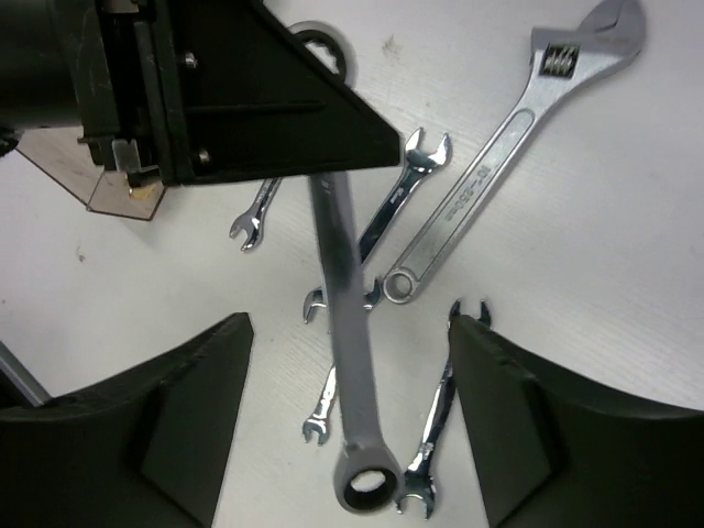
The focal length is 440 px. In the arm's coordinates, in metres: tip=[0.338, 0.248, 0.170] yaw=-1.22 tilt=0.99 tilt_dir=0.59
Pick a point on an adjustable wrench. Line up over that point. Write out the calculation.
Adjustable wrench: pixel (495, 165)
Spot straight below the gripper: (432, 313)
Gap right in the picture: about 0.046 m
Gap up in the picture: about 0.099 m
Picture right, in the arm's axes = (cos(yaw), sin(yaw)) = (cos(-1.22), sin(-1.22)) = (0.344, -0.939)
Picture up, in the arm's axes = (-sin(yaw), cos(yaw)) = (0.939, 0.344)
Move = gap right * picture right + gap up * picture up = 0.046 * (0.344, -0.939) + 0.099 * (0.939, 0.344) = (0.109, -0.009) m
Target = tip + move = (0.338, 0.248) + (0.109, -0.009) = (0.447, 0.239) m
Length of the move = sqrt(0.109^2 + (-0.009)^2) = 0.109 m
Lined up to begin with (within 0.02 m)? 0.109 >= 0.02, so no
